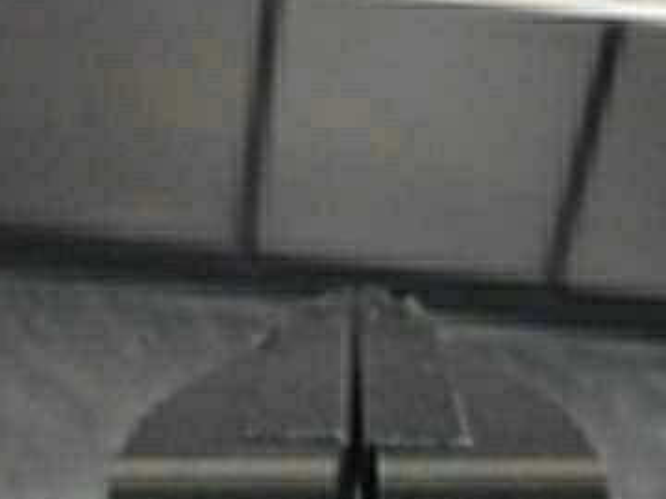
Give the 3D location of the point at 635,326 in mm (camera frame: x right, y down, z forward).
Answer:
(476, 121, 1922)

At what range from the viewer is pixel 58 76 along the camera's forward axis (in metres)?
1.75

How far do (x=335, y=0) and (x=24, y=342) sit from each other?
64.9 centimetres

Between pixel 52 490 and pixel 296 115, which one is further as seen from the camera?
pixel 296 115

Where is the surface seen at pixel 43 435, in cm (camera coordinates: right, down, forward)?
(-36.9, 23.8, 157.5)

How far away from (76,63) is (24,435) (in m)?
0.53

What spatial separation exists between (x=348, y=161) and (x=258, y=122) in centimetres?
14.3

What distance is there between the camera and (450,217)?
1843 millimetres

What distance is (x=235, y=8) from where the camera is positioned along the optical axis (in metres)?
1.70

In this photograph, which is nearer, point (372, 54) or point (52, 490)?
point (52, 490)

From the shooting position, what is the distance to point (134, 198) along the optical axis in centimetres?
183.4

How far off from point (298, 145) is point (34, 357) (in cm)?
48.0

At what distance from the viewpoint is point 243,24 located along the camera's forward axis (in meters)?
1.71

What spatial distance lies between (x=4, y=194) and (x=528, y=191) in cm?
77.3

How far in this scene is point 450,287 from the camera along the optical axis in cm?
189.6

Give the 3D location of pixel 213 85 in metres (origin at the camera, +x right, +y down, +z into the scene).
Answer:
(-0.168, -0.231, 1.750)

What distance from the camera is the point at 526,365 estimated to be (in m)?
1.85

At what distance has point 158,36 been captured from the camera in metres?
1.72

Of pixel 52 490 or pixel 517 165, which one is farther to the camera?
pixel 517 165

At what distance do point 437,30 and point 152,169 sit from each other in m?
0.46

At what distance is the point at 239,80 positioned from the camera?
174.5 centimetres
